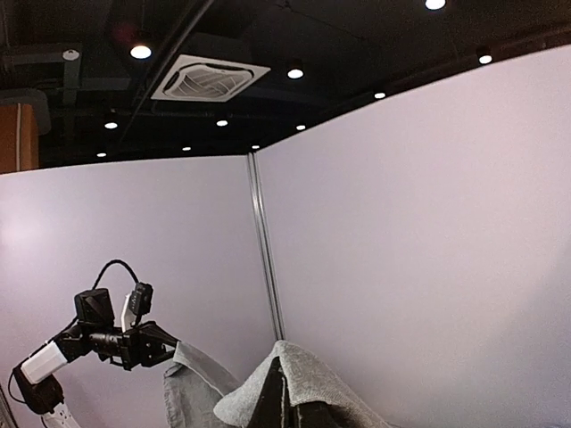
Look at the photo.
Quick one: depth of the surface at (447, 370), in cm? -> 62.0 centimeters
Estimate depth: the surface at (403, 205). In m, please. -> 0.711 meters
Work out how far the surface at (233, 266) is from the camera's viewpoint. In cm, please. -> 105.7 centimeters
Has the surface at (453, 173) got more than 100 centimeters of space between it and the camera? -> Nope
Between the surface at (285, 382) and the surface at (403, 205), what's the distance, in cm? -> 70.1 centimeters
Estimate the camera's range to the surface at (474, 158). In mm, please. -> 561 millimeters
